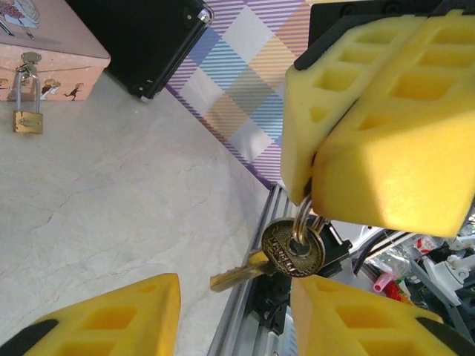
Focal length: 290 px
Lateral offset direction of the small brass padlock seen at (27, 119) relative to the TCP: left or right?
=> left
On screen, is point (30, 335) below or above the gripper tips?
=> below
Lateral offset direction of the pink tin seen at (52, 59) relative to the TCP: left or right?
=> left
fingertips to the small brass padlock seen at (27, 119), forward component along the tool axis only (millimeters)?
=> about 278 mm
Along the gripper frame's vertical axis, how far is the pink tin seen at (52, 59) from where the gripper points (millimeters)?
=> up by 48 mm
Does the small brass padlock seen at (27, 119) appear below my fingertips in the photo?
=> no
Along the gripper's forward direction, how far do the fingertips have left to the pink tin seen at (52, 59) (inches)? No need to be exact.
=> about 13 in
